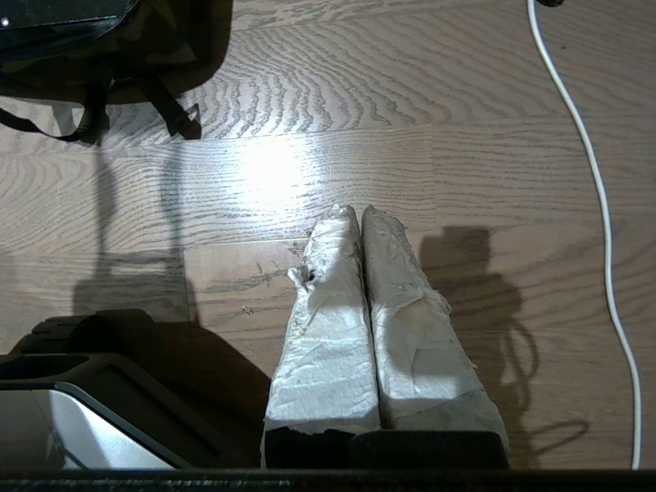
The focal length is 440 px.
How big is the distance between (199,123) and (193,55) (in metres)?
0.083

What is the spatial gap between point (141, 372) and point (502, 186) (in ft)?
1.467

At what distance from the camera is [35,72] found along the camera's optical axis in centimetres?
43.0

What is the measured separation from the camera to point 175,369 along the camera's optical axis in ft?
1.906

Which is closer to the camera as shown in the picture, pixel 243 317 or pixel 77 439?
pixel 77 439

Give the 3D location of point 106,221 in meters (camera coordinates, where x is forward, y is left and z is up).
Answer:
(0.565, 0.288, 0.032)

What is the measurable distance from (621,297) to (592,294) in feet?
0.119

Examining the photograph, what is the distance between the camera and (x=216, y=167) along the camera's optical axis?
1.811 feet

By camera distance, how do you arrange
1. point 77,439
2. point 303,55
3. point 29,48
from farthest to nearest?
point 303,55
point 29,48
point 77,439

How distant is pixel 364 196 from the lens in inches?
21.48

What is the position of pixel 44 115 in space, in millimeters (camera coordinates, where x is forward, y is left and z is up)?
(555, 364, 168)

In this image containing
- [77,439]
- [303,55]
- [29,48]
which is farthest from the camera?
[303,55]

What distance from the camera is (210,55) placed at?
21.16 inches

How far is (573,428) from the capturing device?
56.9cm

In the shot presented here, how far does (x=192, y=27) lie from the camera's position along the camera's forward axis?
474mm

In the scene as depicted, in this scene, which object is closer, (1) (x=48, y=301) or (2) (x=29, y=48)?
(2) (x=29, y=48)

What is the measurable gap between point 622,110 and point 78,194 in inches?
26.63

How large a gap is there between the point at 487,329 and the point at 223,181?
1.247ft

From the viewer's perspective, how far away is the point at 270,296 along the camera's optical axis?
565 mm

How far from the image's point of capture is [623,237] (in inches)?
21.13

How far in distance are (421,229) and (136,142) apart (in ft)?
1.227

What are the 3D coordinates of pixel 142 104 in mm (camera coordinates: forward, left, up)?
(549, 233, 177)
